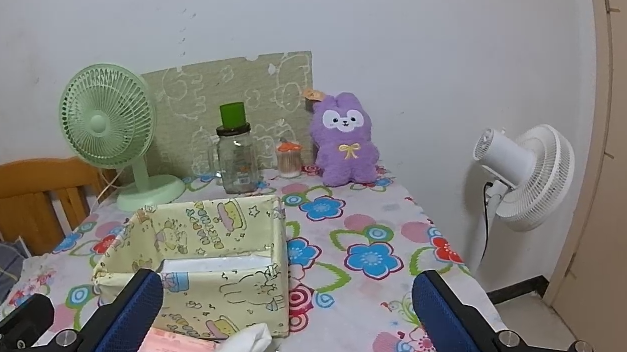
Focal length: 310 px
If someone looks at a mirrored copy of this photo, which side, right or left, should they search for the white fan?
left
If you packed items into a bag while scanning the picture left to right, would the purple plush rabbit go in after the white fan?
no
